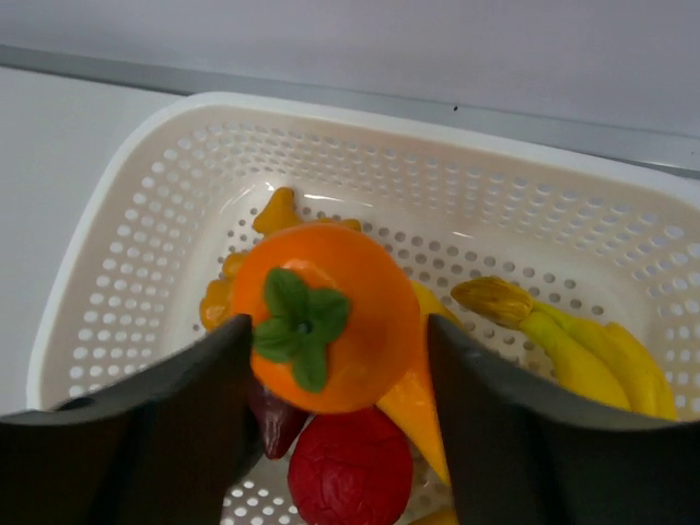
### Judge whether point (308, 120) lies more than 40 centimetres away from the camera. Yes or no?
No

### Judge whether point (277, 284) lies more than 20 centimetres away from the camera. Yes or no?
No

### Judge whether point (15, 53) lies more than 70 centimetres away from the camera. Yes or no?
No

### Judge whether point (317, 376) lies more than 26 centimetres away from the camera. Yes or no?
No

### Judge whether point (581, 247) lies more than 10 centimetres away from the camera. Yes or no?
Yes

